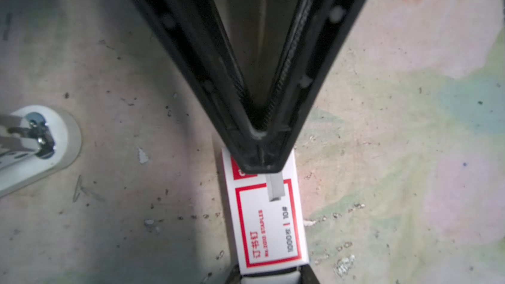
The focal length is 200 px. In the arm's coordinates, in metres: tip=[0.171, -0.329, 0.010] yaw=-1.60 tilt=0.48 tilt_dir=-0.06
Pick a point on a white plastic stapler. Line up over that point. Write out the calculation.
White plastic stapler: at (36, 143)
Where the gripper would land: (268, 273)
Error right in the image ≈ -0.099 m
Error up in the image ≈ 0.057 m
Image right, in the arm's axes = (cos(yaw), sin(yaw)) = (cos(-1.60), sin(-1.60)) = (-0.029, -1.000)
Image up, in the arm's axes = (-sin(yaw), cos(yaw)) = (1.000, -0.029)
Move = error right × image right + error up × image up = -0.099 × (-0.029, -1.000) + 0.057 × (1.000, -0.029) = (0.060, 0.097) m
Target = tip + move = (0.171, -0.329) + (0.060, 0.097) = (0.231, -0.232) m
Length of the move = √(0.060² + 0.097²) = 0.114 m
Lined up before the move (within 0.02 m)? 0.114 ≥ 0.02, so no
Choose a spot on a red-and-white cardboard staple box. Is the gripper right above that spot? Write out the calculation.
Red-and-white cardboard staple box: at (270, 228)
Where the gripper would land: (268, 273)
Error right in the image ≈ 0.001 m
Error up in the image ≈ 0.023 m
Image right, in the arm's axes = (cos(yaw), sin(yaw)) = (cos(-1.60), sin(-1.60)) = (-0.029, -1.000)
Image up, in the arm's axes = (-sin(yaw), cos(yaw)) = (1.000, -0.029)
Move = error right × image right + error up × image up = 0.001 × (-0.029, -1.000) + 0.023 × (1.000, -0.029) = (0.023, -0.002) m
Target = tip + move = (0.171, -0.329) + (0.023, -0.002) = (0.194, -0.331) m
Length of the move = √(0.023² + (-0.002)²) = 0.023 m
Lined up (within 0.02 m)? 0.023 ≥ 0.02, so no
